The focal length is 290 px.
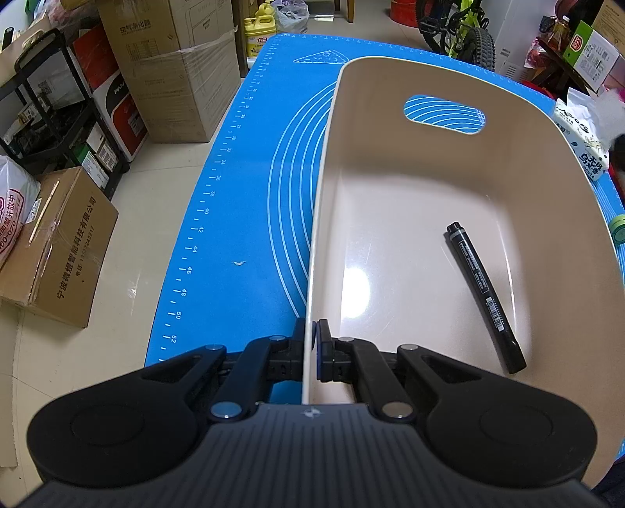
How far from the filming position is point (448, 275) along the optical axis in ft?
0.770

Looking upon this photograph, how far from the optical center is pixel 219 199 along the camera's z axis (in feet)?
0.854

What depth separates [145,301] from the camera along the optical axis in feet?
2.211

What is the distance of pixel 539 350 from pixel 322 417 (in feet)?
0.766

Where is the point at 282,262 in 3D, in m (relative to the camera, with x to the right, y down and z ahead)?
(-0.027, 0.006, 0.236)

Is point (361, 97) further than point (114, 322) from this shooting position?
No

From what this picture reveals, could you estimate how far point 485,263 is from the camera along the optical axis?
9.50 inches

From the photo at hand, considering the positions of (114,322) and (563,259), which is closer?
(563,259)

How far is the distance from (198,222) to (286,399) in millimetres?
168

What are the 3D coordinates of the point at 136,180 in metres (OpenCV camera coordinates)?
(-0.616, -0.257, 0.848)

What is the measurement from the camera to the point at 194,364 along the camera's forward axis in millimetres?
78

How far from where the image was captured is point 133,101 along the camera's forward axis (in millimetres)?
761

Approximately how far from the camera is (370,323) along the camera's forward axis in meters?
0.215

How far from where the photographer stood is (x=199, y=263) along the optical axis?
0.760ft

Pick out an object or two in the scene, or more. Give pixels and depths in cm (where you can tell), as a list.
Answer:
- black marker (484, 294): 21.5 cm
- green roll (616, 231)
- beige bin (390, 195): 27.1 cm

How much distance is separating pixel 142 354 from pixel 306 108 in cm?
67.1

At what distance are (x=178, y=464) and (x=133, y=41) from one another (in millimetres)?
930

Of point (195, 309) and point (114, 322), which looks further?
point (114, 322)
